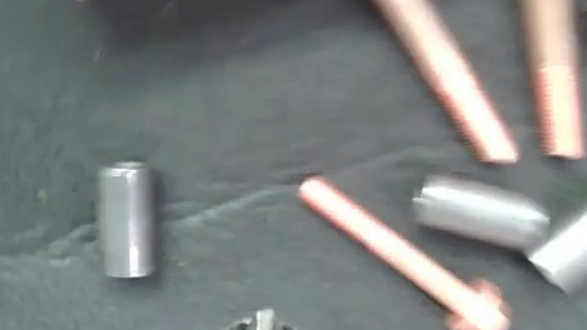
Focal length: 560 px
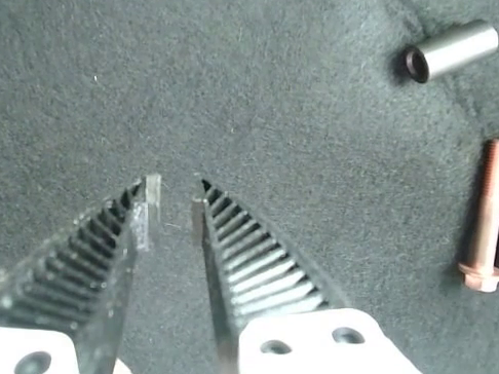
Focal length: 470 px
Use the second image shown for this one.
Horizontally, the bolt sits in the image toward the right.
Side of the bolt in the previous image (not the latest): right.
